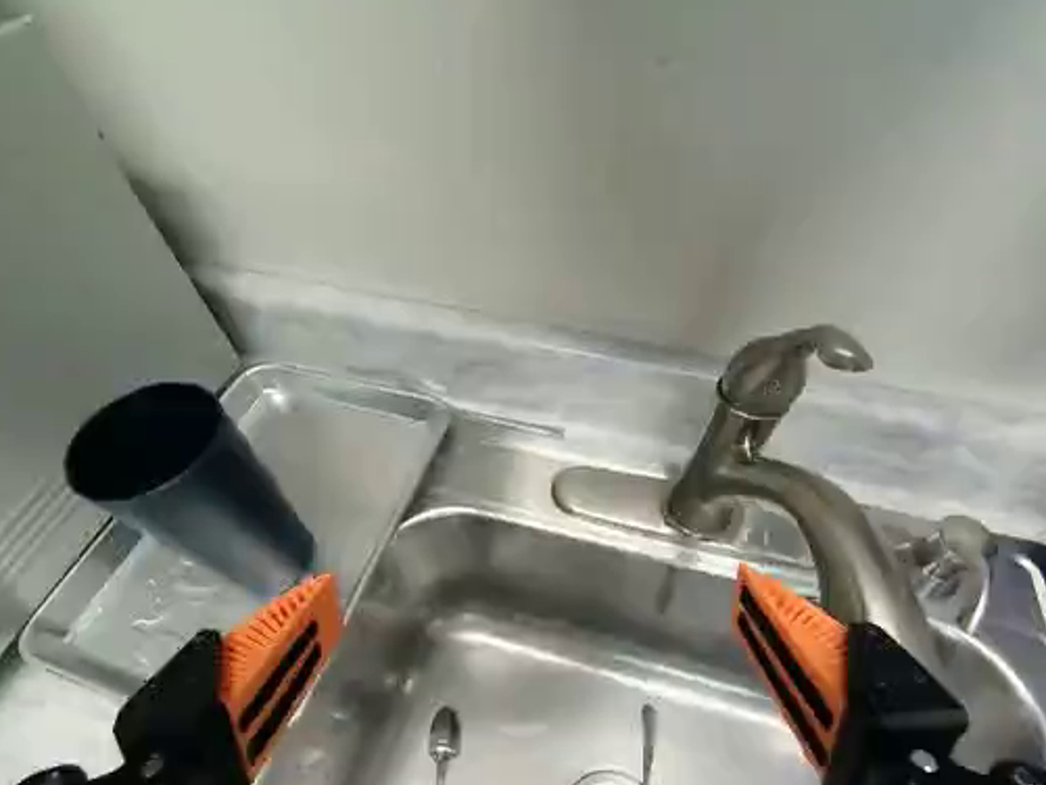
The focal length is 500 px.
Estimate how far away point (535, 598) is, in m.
0.536
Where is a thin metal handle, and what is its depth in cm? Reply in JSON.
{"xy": [441, 767], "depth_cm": 51.1}
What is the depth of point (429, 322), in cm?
46.9
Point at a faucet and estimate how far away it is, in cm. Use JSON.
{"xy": [863, 583], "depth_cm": 20.1}
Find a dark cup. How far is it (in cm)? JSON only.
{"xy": [159, 458], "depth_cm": 33.8}
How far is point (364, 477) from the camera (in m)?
0.479
